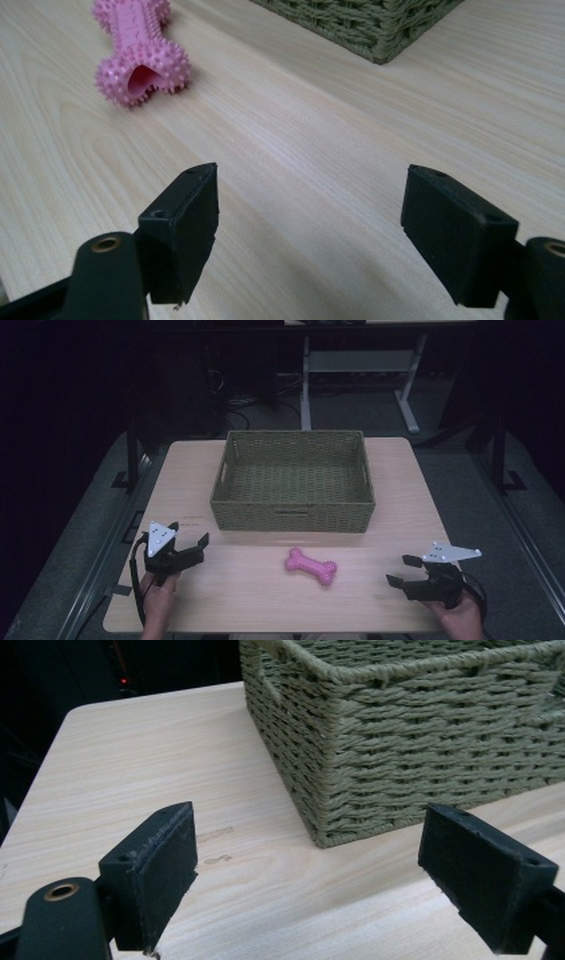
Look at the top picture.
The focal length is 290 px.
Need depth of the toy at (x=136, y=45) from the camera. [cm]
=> 18.2 cm.
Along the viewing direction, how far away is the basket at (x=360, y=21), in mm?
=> 182 mm.
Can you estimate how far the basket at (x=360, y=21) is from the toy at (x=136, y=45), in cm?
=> 14.2 cm.
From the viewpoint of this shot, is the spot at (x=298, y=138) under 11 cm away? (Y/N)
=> N.
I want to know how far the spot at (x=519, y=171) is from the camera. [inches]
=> 5.5 in.
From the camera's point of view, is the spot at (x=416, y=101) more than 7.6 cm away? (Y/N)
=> Y.
